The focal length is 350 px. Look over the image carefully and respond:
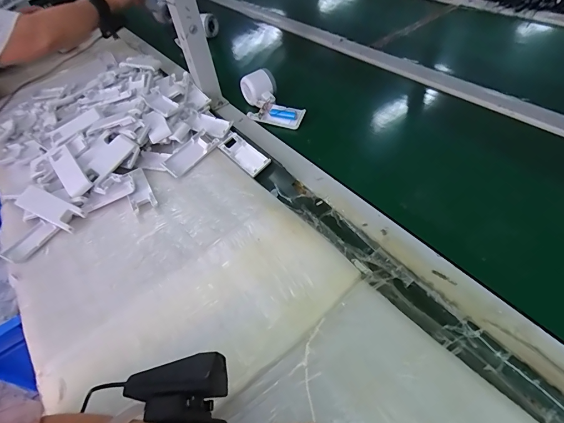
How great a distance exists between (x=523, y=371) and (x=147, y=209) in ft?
1.59

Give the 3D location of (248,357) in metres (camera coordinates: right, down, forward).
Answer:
(-0.035, 0.149, 0.352)

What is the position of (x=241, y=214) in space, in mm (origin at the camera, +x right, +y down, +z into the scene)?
(-57, 4, 483)

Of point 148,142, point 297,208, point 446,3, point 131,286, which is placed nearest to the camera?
point 131,286

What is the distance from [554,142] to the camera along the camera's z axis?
1.790 ft

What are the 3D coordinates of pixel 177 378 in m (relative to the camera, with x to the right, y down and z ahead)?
(-0.074, 0.119, 0.244)

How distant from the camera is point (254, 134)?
659 millimetres

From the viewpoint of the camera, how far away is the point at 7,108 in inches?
31.32

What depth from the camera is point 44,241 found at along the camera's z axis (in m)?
0.49

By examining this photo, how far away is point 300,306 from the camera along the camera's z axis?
1.257 ft

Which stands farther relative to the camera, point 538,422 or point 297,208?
point 297,208

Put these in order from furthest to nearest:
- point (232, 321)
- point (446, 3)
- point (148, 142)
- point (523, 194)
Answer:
point (446, 3), point (148, 142), point (523, 194), point (232, 321)

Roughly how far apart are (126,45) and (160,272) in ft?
2.67

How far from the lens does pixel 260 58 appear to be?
1106 mm

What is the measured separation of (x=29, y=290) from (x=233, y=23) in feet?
2.97

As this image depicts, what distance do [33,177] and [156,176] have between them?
213mm

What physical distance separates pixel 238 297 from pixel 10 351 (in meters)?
0.36

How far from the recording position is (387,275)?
0.41 m

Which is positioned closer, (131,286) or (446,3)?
(131,286)

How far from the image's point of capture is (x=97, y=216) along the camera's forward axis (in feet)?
1.72

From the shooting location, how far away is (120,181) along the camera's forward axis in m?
0.55

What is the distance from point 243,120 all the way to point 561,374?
22.25 inches

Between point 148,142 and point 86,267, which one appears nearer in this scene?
point 86,267
